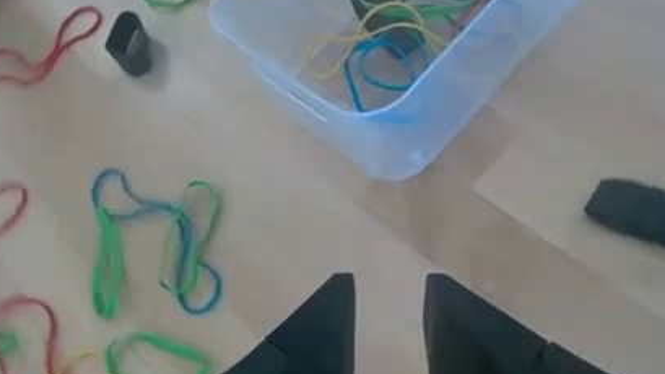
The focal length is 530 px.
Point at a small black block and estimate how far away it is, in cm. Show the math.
Pixel: (634, 207)
Edge pixels: (641, 237), (656, 188)
Size in the image = sqrt((656 - 641)^2 + (237 - 188)^2) = 51 px
Real size ≈ 2.5 cm
Distance = focal length * real size / size in the image = 530 * 2.5 / 51 = 26.0 cm
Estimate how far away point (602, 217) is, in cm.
26.4
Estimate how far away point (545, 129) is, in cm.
29.9
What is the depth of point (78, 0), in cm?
47.7
